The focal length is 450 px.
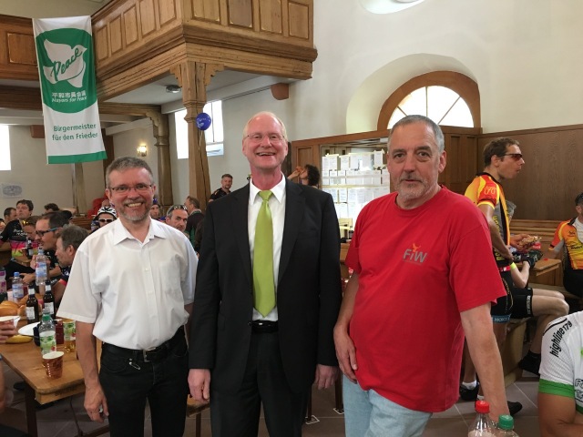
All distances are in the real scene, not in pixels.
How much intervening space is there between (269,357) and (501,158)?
8.09ft

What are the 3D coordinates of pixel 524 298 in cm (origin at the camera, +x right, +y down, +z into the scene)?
(178, 61, 344)

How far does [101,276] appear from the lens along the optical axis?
192cm

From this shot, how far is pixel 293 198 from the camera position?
1.88 meters

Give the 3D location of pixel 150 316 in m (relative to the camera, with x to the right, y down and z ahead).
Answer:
(-0.61, 0.42, 1.95)

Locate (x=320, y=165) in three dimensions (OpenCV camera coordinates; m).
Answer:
(0.49, -0.92, 7.75)

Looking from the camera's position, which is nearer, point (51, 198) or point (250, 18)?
point (250, 18)

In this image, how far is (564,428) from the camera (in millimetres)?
1542

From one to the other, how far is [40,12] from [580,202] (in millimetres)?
12703

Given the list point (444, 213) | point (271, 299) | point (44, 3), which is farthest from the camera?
point (44, 3)

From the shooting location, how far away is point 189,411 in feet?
8.00

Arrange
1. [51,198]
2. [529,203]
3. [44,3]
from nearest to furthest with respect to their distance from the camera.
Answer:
1. [529,203]
2. [44,3]
3. [51,198]

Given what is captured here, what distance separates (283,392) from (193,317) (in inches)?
19.0

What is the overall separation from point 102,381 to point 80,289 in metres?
0.42

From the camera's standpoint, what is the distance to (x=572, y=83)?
554cm

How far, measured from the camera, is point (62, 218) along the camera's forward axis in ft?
14.9

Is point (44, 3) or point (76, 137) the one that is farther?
point (44, 3)

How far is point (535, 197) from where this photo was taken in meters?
6.12

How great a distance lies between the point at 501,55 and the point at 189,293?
5.79m

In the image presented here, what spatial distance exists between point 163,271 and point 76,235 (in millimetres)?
1589

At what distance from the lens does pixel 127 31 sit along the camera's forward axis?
26.0 ft

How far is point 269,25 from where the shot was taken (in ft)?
25.3

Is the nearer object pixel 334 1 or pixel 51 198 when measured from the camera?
pixel 334 1
